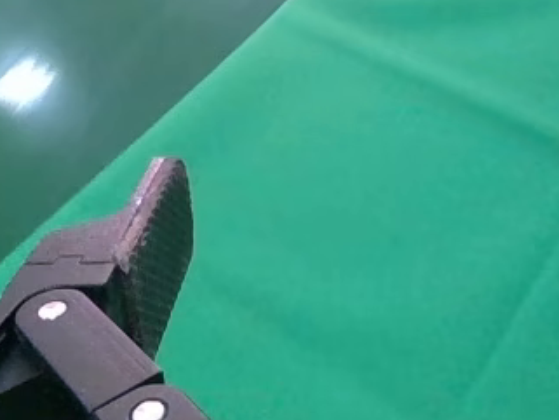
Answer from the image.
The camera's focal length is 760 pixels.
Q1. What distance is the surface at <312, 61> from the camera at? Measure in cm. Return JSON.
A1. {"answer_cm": 65}

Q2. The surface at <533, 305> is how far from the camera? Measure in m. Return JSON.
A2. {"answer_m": 0.52}

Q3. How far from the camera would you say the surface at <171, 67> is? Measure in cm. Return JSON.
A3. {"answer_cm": 72}

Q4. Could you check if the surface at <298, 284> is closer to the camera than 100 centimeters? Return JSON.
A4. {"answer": true}

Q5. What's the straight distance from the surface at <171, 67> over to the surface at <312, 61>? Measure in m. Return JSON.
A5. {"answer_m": 0.15}

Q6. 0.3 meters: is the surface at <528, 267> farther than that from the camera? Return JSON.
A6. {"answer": true}

